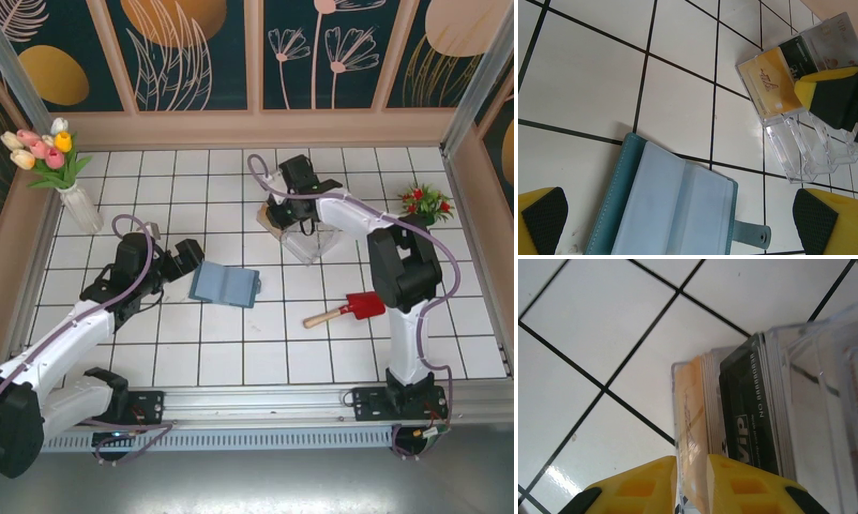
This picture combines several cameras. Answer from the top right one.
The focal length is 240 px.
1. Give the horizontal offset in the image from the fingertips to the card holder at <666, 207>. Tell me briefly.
Looks like 1.1 cm to the left.
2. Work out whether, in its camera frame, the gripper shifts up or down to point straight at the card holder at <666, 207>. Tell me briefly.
Down, as the camera sees it.
